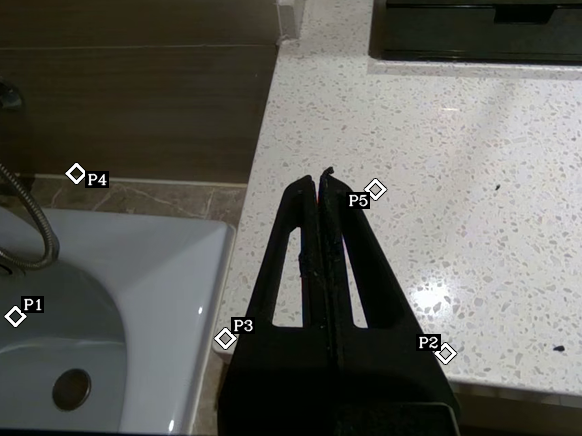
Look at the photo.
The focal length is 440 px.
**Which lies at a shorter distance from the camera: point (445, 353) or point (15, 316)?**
point (445, 353)

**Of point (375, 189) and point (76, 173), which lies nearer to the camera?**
point (375, 189)

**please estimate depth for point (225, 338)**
11.4 inches

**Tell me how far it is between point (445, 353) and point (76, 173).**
24.0 inches

